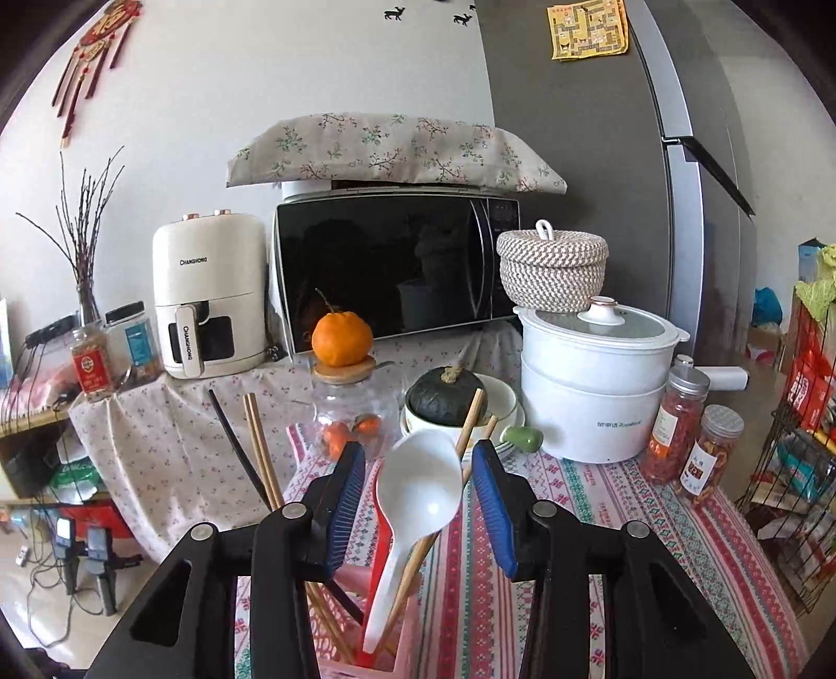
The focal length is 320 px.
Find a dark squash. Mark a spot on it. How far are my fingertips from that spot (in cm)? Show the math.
Where the fingertips would meet: pixel (422, 456), depth ≈ 12.9 cm
Dark squash: pixel (439, 397), depth ≈ 38.4 cm
Forward = object depth - fingertip depth = 38.4 - 12.9 = 25.5 cm
Right of the fingertips ≈ 2.2 cm
Down from the fingertips ≈ -0.1 cm
Straight-line distance = √(forward² + right² + down²) = √(25.5² + 2.2² + (-0.1)²) = 25.6 cm
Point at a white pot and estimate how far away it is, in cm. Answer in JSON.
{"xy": [614, 350], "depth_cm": 29.5}
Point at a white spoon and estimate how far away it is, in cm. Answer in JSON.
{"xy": [419, 482], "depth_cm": 11.9}
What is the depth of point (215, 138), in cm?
51.9
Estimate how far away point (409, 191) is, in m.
0.471
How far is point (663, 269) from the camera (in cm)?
45.2
